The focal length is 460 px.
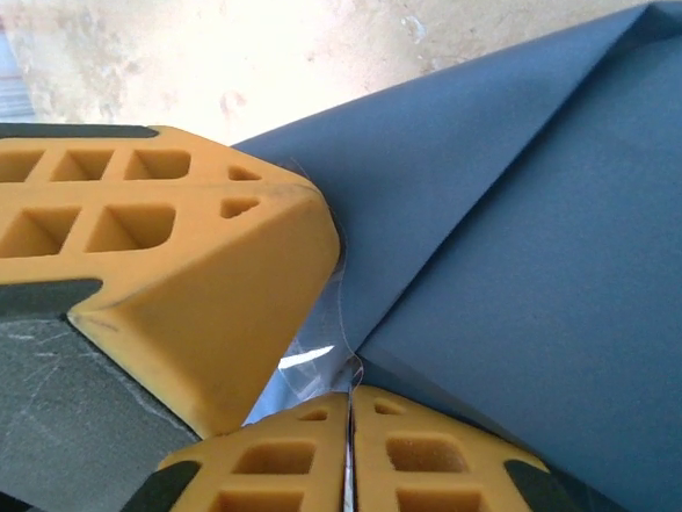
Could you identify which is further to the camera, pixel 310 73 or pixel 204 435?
pixel 310 73

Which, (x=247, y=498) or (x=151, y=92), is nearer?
(x=247, y=498)

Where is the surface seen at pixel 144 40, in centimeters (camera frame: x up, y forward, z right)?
(17.2, 36.1, -15.7)

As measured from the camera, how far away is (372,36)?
0.750ft

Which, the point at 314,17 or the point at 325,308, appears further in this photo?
the point at 314,17

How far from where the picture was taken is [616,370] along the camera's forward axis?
2.43 inches

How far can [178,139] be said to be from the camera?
83 mm

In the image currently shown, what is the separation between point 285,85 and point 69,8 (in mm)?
293

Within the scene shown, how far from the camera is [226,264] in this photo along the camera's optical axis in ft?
0.202

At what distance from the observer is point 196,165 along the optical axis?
7.7 cm

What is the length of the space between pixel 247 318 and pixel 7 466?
0.039 m

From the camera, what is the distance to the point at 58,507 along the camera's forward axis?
2.97 inches

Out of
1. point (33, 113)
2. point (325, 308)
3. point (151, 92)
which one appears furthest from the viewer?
point (33, 113)

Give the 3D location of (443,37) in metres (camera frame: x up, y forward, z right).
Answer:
(0.100, 0.205, 0.047)

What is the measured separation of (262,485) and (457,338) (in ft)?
0.119

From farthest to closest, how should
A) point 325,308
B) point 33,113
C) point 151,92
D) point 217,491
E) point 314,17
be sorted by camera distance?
1. point 33,113
2. point 151,92
3. point 314,17
4. point 325,308
5. point 217,491

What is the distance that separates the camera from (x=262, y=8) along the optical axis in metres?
0.270

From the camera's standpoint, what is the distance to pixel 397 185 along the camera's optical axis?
0.250 ft

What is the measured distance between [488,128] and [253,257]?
39mm

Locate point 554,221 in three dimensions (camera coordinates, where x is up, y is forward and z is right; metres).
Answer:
(0.005, 0.065, 0.031)

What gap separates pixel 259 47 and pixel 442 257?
0.254 metres

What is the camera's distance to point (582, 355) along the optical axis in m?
0.064
